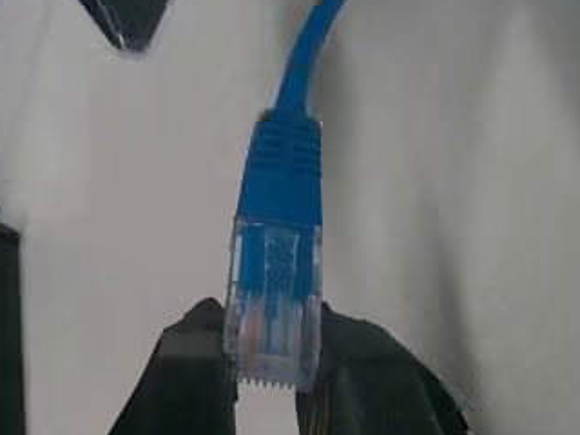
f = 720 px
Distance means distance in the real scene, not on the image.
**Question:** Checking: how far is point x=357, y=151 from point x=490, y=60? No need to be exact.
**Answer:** 38 mm.

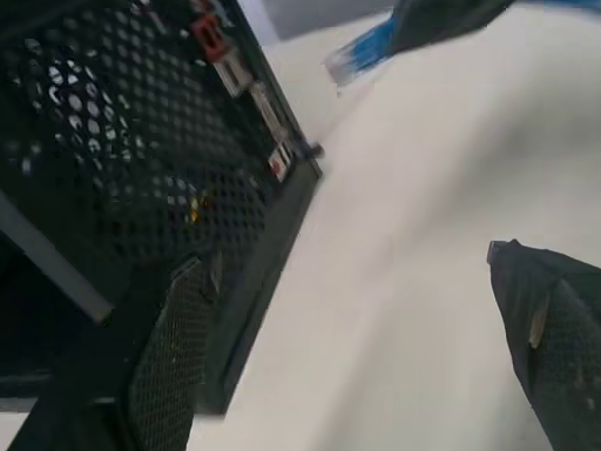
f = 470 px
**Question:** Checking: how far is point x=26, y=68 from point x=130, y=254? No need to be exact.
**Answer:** 71 mm.

